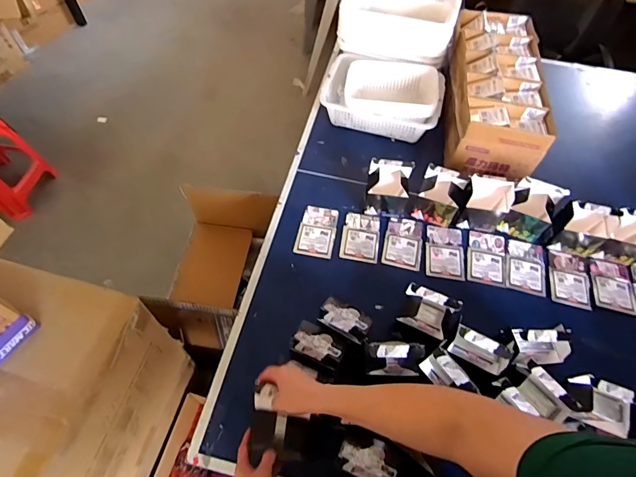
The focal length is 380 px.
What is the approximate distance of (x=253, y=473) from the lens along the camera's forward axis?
23.17 inches

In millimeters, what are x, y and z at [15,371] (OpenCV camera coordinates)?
(-401, 177, 504)

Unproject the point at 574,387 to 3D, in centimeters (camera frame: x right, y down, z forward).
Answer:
(47.5, 27.7, 70.4)

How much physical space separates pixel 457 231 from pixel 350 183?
1.001 feet

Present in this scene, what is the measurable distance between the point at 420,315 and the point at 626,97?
108.5 cm

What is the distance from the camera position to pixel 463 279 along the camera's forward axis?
0.91 meters

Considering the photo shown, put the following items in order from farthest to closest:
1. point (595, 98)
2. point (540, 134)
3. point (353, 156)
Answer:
point (595, 98)
point (353, 156)
point (540, 134)

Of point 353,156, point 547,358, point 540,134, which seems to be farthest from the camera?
point 353,156

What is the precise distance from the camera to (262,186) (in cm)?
218.2

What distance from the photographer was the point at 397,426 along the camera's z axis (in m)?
0.48

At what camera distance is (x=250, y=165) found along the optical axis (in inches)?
86.97

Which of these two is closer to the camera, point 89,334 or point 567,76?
point 89,334

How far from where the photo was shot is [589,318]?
85.8 cm

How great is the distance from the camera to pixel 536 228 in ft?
3.03

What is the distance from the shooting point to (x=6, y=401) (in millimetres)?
487

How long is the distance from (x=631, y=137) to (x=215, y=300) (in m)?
1.37

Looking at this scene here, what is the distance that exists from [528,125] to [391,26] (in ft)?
1.72

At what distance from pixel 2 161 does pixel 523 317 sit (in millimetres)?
2257

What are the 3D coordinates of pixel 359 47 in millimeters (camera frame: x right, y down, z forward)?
(129, -599, 1191)

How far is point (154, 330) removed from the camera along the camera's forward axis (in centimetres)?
63.8

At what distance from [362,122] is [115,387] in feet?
2.96

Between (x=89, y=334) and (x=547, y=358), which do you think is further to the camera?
(x=547, y=358)

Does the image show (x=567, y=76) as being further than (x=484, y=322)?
Yes
